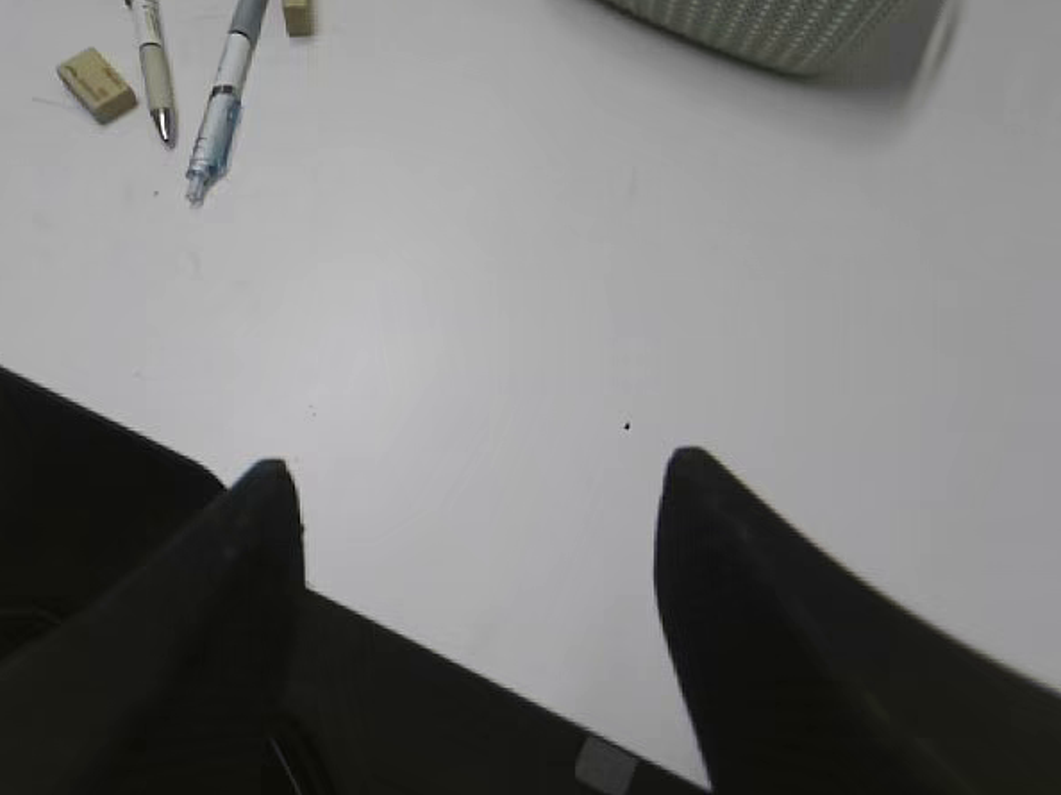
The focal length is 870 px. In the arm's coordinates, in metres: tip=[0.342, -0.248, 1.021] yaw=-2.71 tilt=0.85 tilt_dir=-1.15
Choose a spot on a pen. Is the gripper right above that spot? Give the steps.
Pen: pixel (217, 129)
Going straight down, the gripper lands at: (464, 651)
Gap right in the image ≈ -0.116 m
Gap up in the image ≈ 0.233 m
Image right, in the arm's axes = (cos(yaw), sin(yaw)) = (cos(-2.71), sin(-2.71)) = (-0.908, -0.418)
Image up, in the arm's axes = (-sin(yaw), cos(yaw)) = (0.418, -0.908)
Move = gap right · image right + gap up · image up = -0.116 · (-0.908, -0.418) + 0.233 · (0.418, -0.908) = (0.203, -0.163) m
Goal = tip + move = (0.342, -0.248) + (0.203, -0.163) = (0.545, -0.411) m
Distance to move = √(0.203² + (-0.163)²) = 0.260 m
Lined up (within 0.02 m)? 0.260 ≥ 0.02, so no
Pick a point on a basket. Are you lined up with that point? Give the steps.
Basket: pixel (788, 4)
Going straight down, the gripper lands at: (464, 651)
Gap right in the image ≈ 0.150 m
Gap up in the image ≈ 0.277 m
Image right, in the arm's axes = (cos(yaw), sin(yaw)) = (cos(-2.71), sin(-2.71)) = (-0.908, -0.418)
Image up, in the arm's axes = (-sin(yaw), cos(yaw)) = (0.418, -0.908)
Move = gap right · image right + gap up · image up = 0.150 · (-0.908, -0.418) + 0.277 · (0.418, -0.908) = (-0.020, -0.314) m
Goal = tip + move = (0.342, -0.248) + (-0.020, -0.314) = (0.322, -0.562) m
Distance to move = √((-0.020)² + (-0.314)²) = 0.315 m
Lined up (within 0.02 m)? 0.315 ≥ 0.02, so no
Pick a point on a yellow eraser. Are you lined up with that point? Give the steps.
Yellow eraser: pixel (90, 79)
Going straight down, the gripper lands at: (464, 651)
Gap right in the image ≈ -0.176 m
Gap up in the image ≈ 0.255 m
Image right, in the arm's axes = (cos(yaw), sin(yaw)) = (cos(-2.71), sin(-2.71)) = (-0.908, -0.418)
Image up, in the arm's axes = (-sin(yaw), cos(yaw)) = (0.418, -0.908)
Move = gap right · image right + gap up · image up = -0.176 · (-0.908, -0.418) + 0.255 · (0.418, -0.908) = (0.266, -0.158) m
Goal = tip + move = (0.342, -0.248) + (0.266, -0.158) = (0.608, -0.406) m
Distance to move = √(0.266² + (-0.158)²) = 0.309 m
Lined up (within 0.02 m)? 0.309 ≥ 0.02, so no
